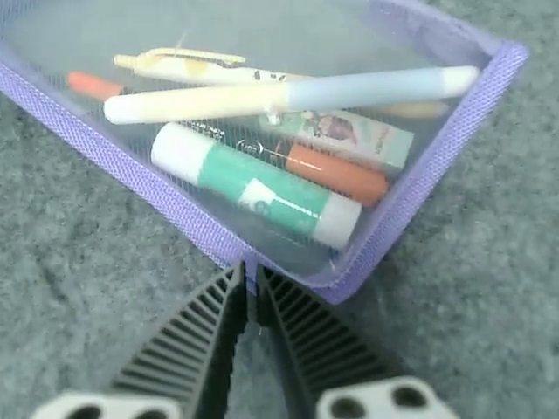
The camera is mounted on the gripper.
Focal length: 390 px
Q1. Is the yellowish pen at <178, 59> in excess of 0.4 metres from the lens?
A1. No

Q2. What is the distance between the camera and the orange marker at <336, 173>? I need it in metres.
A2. 0.150 metres or so.

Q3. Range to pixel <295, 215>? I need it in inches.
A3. 5.6 inches from the camera.

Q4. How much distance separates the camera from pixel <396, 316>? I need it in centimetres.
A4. Roughly 15.1 centimetres.

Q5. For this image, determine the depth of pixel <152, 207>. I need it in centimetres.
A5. It's roughly 16.3 centimetres from the lens.

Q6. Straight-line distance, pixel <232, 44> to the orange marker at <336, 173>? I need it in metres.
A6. Somewhere around 0.084 metres.

